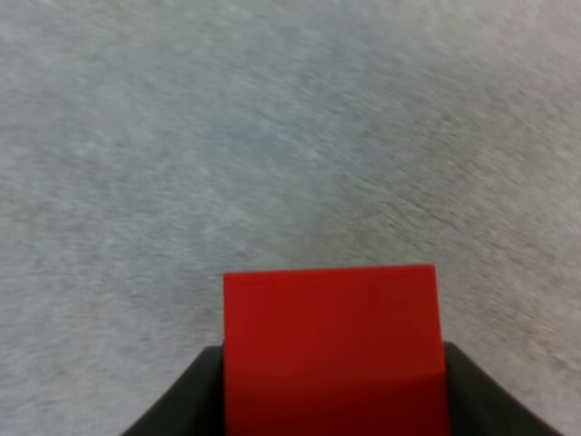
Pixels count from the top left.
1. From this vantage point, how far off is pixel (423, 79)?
Estimated at 29.0cm.
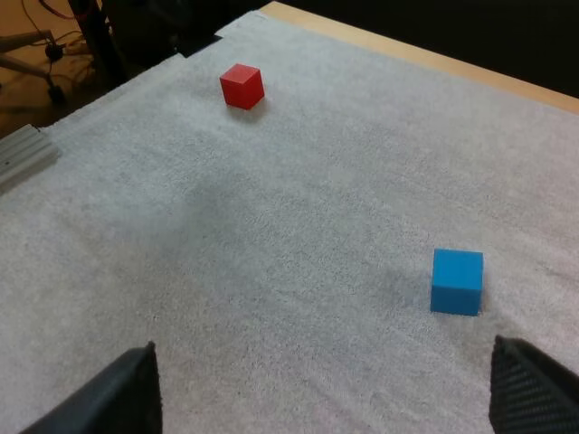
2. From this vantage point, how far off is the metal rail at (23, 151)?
Estimated at 69.3cm.
